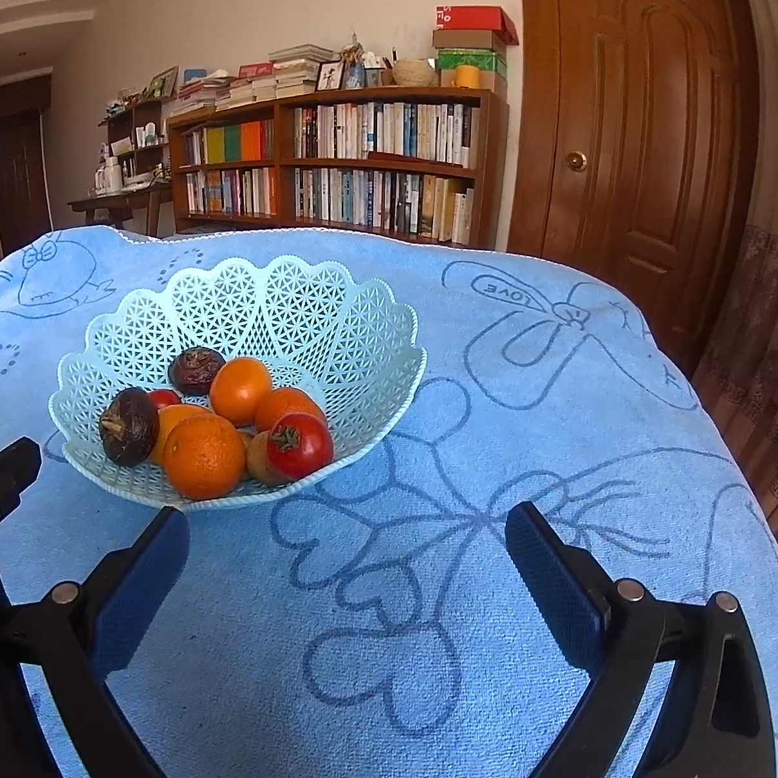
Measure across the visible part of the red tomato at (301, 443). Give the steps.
Physical size ≈ 2.7 cm
Endpoints: (265, 455), (330, 434)
Size in pixels = sqrt((330 - 265)^2 + (455 - 434)^2) = 68 px
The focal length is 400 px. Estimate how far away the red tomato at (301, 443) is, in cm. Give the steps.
Depth = focal length * physical size / size in pixels = 400 * 2.7 / 68 = 15.9 cm
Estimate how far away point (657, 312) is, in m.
1.011
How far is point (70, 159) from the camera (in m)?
2.779
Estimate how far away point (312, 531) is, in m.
0.179
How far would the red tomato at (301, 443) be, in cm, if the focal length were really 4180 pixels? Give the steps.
Depth = focal length * physical size / size in pixels = 4180 * 2.7 / 68 = 166.0 cm
